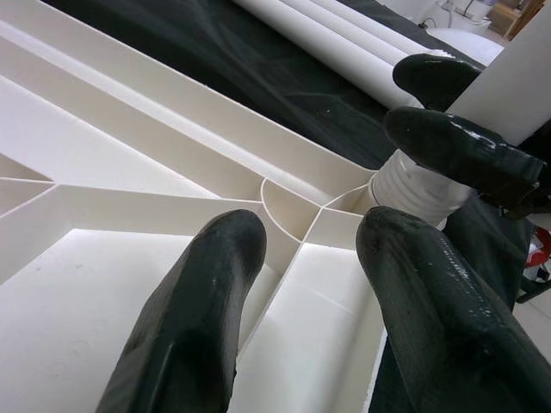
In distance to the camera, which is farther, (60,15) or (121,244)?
(60,15)

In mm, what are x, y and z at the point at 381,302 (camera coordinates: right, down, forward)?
(25, 23, 84)

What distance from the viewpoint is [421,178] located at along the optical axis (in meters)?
0.18

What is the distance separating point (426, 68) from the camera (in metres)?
0.20

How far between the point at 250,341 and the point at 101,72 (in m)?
0.22

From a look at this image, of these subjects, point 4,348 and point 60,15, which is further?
point 60,15

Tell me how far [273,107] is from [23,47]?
0.623ft

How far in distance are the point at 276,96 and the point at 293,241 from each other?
18.7 cm

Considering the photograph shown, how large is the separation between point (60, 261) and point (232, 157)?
0.12m

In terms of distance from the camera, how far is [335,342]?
166 mm

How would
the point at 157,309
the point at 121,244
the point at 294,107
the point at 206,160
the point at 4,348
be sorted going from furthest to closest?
the point at 294,107 → the point at 206,160 → the point at 121,244 → the point at 4,348 → the point at 157,309

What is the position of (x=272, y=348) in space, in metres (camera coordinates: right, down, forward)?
(-0.003, 0.062, 0.154)

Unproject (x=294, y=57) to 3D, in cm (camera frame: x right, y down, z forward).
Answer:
(1.8, -16.8, 39.3)

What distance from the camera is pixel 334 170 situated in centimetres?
24.4

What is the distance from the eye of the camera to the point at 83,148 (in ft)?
0.68

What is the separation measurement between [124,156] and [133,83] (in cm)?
6.6

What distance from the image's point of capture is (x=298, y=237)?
0.711ft

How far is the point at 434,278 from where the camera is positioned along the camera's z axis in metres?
0.07

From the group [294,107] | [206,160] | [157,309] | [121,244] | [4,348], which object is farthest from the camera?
[294,107]

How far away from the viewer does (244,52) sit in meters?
0.36

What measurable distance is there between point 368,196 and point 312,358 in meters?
0.11

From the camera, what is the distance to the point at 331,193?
0.822ft

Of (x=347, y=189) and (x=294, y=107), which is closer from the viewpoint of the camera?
(x=347, y=189)
